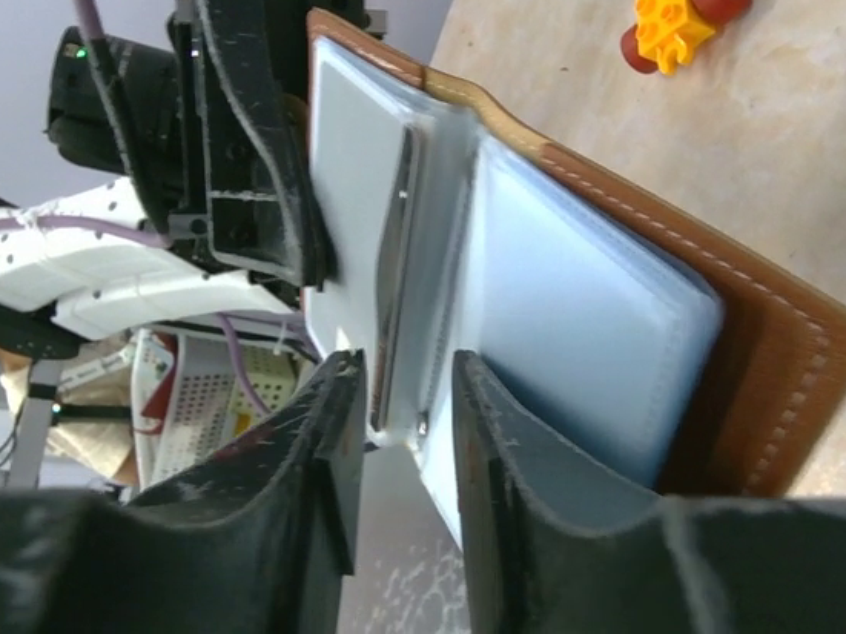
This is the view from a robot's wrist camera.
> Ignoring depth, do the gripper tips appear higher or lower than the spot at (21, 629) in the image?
higher
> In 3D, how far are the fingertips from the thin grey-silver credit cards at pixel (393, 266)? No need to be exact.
2 centimetres
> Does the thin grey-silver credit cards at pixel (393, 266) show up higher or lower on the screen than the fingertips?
higher
